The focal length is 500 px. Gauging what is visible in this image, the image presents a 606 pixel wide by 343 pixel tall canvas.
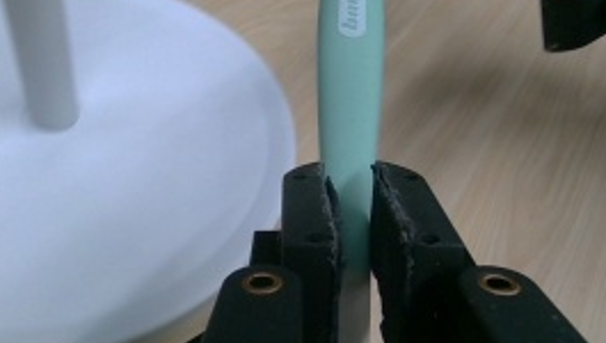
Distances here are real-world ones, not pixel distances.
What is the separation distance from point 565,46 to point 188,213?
14.9cm

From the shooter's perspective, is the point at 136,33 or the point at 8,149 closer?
the point at 8,149

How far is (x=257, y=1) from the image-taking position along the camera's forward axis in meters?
0.321

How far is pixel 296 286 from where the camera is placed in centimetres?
6.8

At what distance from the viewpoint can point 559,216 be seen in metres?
0.261

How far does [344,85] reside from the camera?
0.107 m

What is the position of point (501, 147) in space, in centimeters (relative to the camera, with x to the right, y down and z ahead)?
(11.5, -1.4, 28.5)

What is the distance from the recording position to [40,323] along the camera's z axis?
6.21 inches

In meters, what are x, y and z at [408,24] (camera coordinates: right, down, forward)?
(0.073, -0.103, 0.345)

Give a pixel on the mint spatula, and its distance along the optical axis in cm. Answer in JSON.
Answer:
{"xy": [348, 94], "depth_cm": 10.6}

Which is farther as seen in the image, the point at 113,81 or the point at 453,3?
the point at 453,3

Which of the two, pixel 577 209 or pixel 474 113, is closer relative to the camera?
pixel 577 209

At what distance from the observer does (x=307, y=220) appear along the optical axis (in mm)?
81

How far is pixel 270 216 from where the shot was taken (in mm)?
206

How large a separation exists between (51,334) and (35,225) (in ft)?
0.140

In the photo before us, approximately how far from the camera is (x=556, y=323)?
0.202ft

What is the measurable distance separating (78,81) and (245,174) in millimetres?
90

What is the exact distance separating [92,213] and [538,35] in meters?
0.342
